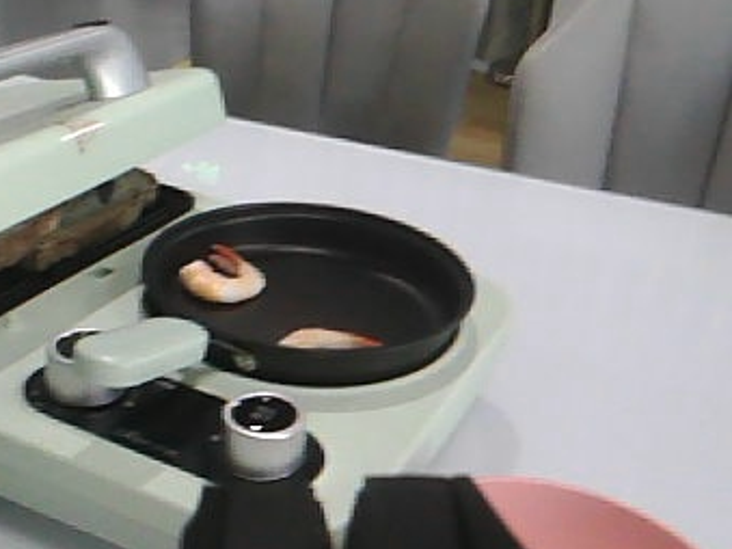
Please verify whether the lens is less than 76 centimeters from the point at (223,446). Return a boolean.
Answer: True
Please verify whether the lens is less than 65 centimeters from the point at (545,176). Return a boolean.
Answer: False
Please verify whether the lens is less than 70 centimeters from the point at (368,3). Return a boolean.
Answer: False
